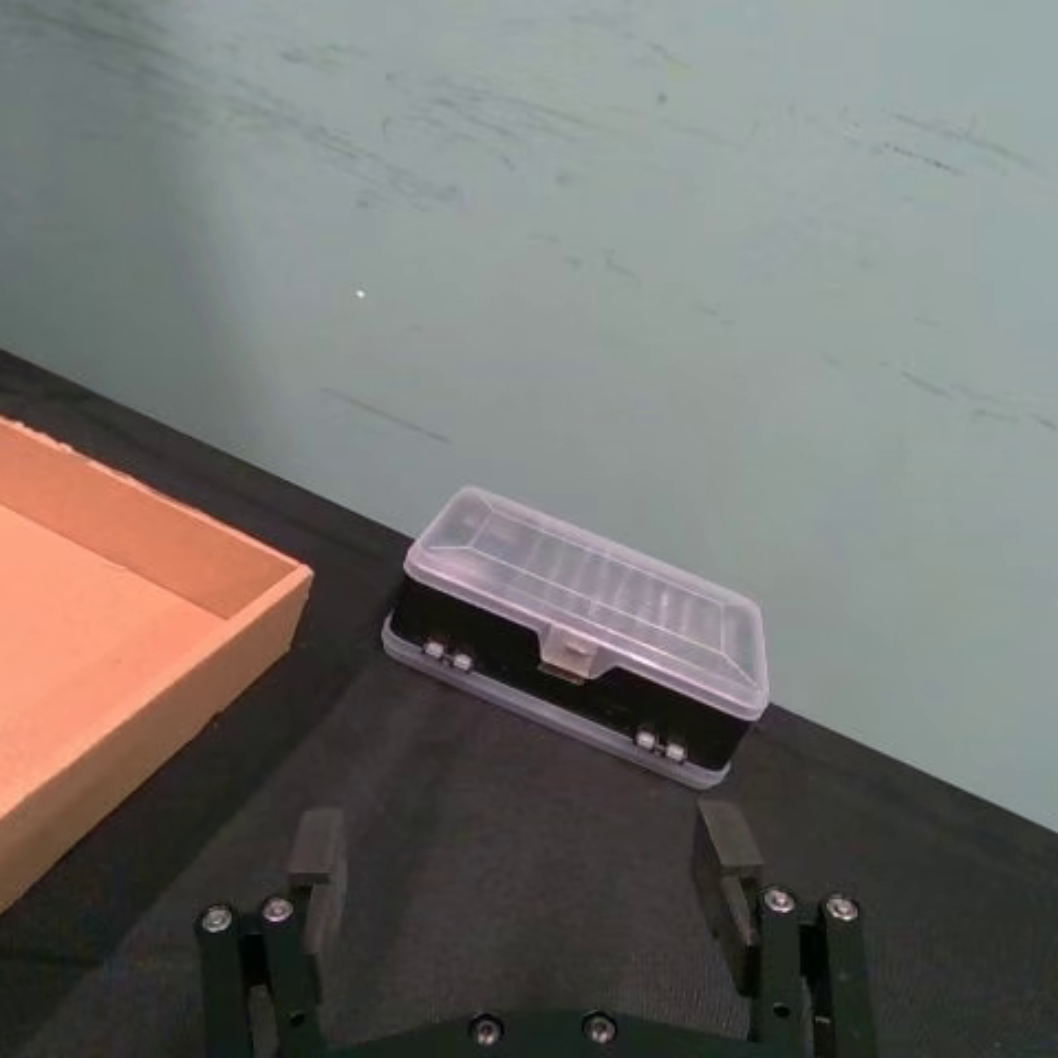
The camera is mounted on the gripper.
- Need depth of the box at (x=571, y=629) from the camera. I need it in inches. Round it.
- 14 inches
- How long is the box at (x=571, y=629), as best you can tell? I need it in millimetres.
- 158 millimetres
